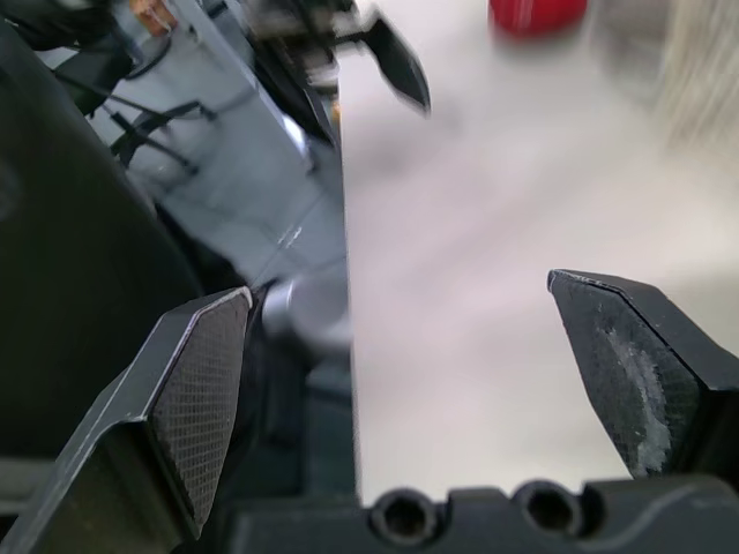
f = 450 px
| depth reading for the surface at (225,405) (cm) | 8.5 |
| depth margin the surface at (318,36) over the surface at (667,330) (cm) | 21.5 |
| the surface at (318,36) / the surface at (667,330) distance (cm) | 27.9 |
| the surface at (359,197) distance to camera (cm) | 35.0 |
